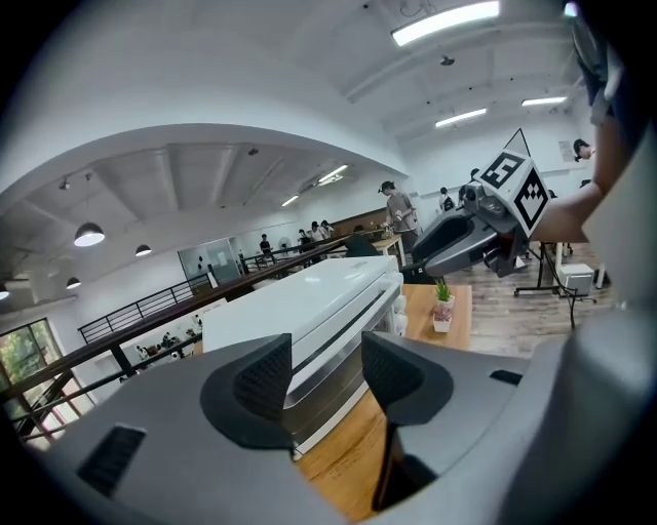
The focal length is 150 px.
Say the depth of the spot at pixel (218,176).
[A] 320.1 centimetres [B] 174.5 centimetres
[A] 320.1 centimetres

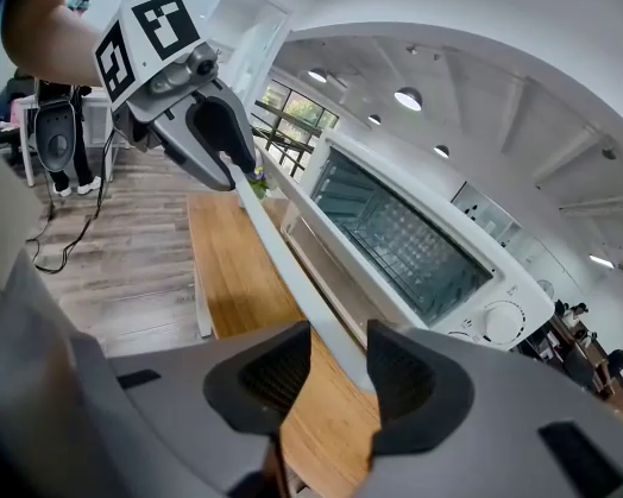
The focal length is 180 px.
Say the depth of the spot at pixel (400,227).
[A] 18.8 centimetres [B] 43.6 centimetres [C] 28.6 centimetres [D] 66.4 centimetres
[B] 43.6 centimetres

